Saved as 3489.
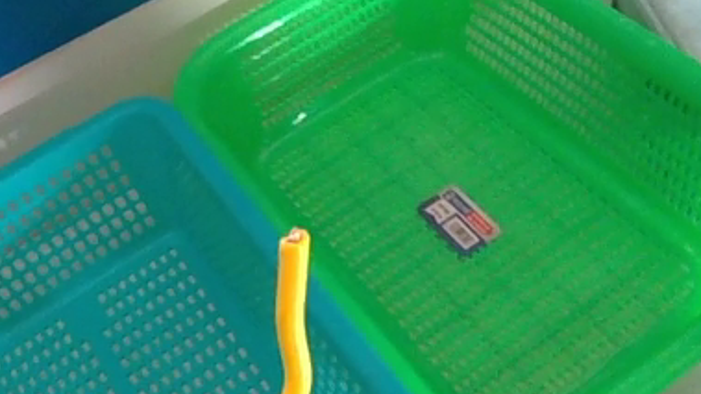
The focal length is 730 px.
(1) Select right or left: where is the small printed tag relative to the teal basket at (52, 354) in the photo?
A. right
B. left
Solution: A
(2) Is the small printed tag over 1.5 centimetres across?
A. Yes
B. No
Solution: A
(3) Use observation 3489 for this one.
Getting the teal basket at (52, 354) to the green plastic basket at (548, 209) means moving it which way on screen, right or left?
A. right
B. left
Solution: A
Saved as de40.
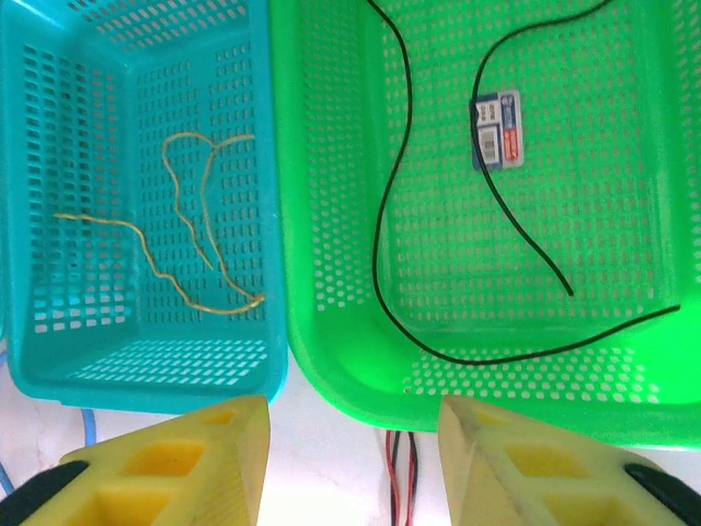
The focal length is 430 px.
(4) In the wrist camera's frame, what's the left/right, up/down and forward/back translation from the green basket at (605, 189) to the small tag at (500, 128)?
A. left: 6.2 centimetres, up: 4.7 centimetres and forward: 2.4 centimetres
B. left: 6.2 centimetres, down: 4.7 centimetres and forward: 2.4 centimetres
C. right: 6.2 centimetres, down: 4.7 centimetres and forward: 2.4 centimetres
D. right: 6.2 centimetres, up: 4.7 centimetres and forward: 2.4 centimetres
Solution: A
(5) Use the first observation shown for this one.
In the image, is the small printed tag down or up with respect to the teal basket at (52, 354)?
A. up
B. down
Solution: A
